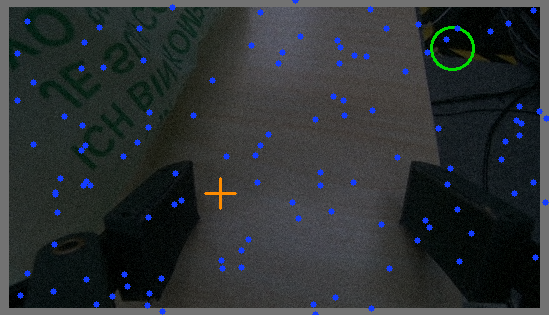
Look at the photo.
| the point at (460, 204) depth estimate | 7 centimetres |
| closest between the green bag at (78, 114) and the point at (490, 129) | the green bag at (78, 114) |
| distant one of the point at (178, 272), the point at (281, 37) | the point at (281, 37) |
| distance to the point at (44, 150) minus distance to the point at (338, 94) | -6 centimetres |
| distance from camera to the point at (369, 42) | 15 centimetres |
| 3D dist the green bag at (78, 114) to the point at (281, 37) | 11 centimetres |
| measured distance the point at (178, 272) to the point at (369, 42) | 15 centimetres |
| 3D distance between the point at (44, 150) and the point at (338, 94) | 12 centimetres |
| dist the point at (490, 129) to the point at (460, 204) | 112 centimetres |
